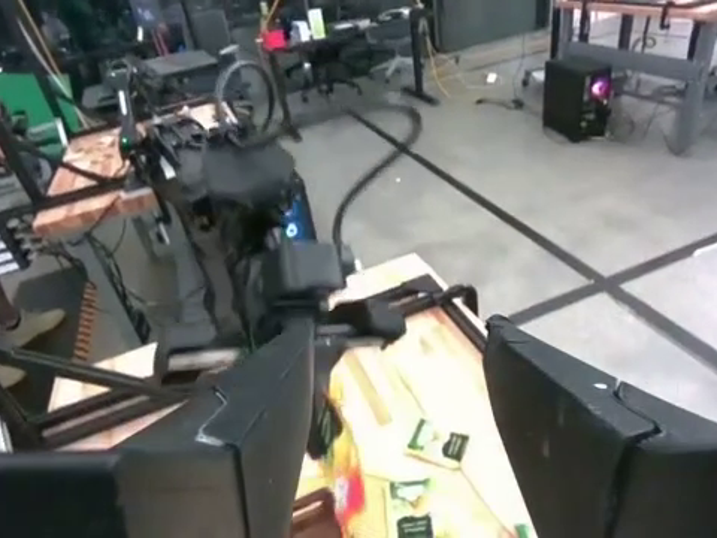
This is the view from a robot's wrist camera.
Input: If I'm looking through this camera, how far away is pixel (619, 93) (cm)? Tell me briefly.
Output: 333.3 cm, roughly.
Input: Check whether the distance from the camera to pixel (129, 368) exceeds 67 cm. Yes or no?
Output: yes
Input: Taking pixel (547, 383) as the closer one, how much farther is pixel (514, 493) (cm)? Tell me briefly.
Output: Around 52.9 cm, I think.
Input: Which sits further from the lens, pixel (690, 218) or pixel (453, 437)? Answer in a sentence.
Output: The farther one is pixel (690, 218).
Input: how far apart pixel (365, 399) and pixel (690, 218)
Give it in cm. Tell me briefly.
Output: ~247.6 cm
